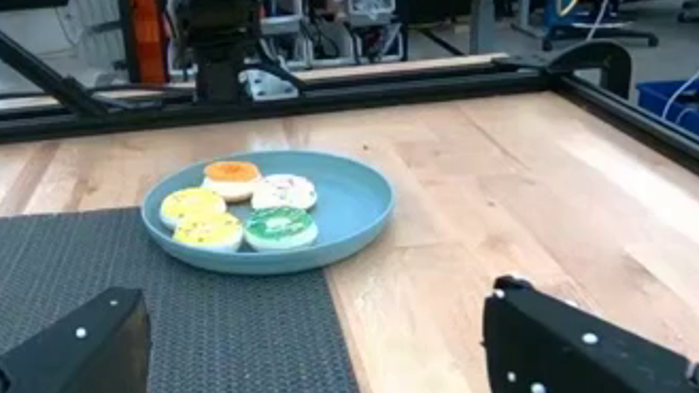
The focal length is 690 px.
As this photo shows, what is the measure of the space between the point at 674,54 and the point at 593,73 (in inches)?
129.61

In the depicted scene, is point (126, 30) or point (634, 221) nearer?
point (634, 221)

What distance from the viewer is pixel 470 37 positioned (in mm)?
2663

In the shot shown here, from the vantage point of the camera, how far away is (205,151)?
0.639 m

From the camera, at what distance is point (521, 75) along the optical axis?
2.541 ft

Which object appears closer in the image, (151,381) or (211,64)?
(151,381)

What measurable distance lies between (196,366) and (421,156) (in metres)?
0.320

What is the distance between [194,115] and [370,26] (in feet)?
6.009

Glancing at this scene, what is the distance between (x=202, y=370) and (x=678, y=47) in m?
3.982

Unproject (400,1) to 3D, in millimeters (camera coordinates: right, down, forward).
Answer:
(171, -685, 2463)

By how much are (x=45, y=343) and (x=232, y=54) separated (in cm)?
64.8

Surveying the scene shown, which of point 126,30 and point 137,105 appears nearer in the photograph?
point 137,105

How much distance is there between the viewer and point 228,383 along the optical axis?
0.338 meters

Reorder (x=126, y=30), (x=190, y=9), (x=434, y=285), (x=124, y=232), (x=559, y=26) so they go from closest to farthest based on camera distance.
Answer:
(x=434, y=285) < (x=124, y=232) < (x=190, y=9) < (x=126, y=30) < (x=559, y=26)

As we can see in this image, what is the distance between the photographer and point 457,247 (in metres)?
0.461

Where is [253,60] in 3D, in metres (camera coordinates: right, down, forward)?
(-0.104, -0.145, 0.733)

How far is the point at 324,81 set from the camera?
77.3 centimetres

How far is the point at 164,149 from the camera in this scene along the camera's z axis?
2.125 feet

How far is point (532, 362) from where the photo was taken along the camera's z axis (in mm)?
94

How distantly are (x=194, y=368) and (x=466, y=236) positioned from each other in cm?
21.2

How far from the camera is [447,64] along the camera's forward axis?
0.831m

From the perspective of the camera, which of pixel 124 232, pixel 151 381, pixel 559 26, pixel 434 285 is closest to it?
pixel 151 381

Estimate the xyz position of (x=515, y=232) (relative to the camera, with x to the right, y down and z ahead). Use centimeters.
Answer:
(10.8, 2.4, 48.0)
